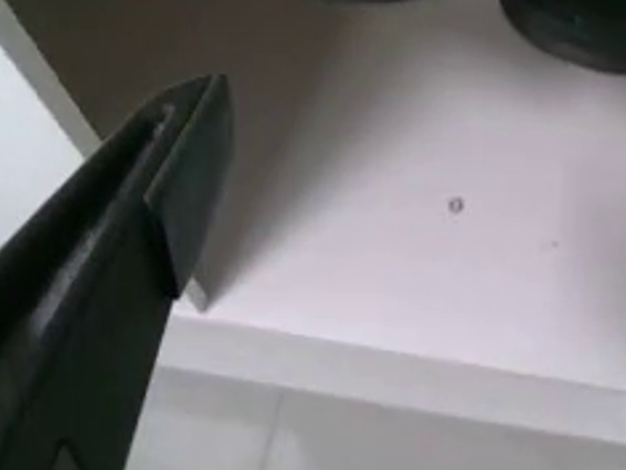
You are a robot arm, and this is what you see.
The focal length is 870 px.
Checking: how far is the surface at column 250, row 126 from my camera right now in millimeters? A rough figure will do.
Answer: Maybe 457 mm.
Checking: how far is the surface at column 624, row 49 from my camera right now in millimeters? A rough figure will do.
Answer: Maybe 222 mm.
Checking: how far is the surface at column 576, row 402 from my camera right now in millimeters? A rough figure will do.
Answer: Maybe 493 mm.
